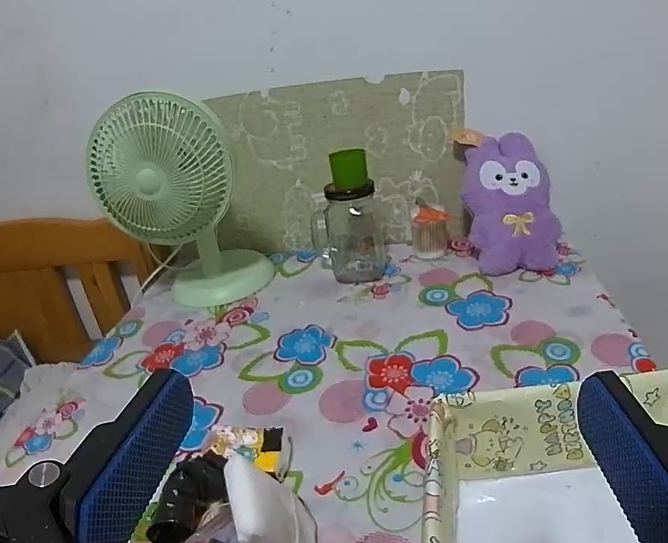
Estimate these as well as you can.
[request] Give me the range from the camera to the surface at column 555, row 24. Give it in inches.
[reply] About 24.0 inches
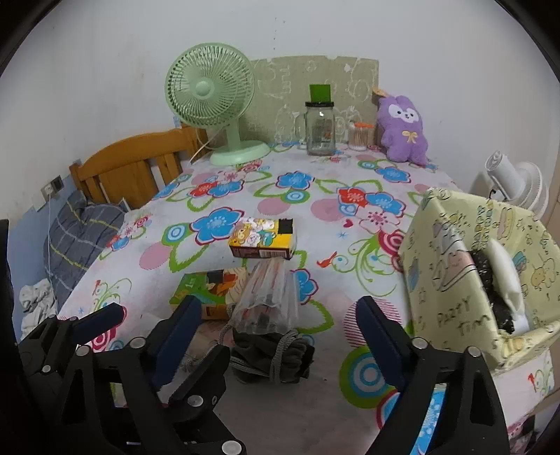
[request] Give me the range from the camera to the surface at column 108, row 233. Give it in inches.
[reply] About 26.8 inches
